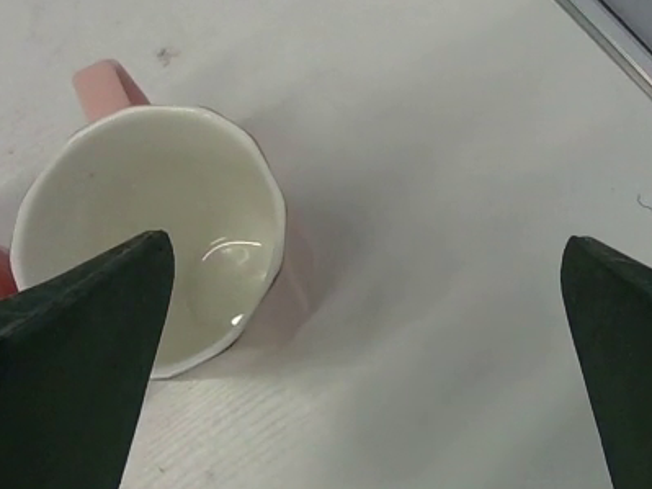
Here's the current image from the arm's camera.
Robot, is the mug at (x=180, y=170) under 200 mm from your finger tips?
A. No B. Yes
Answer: B
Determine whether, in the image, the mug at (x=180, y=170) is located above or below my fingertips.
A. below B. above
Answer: B
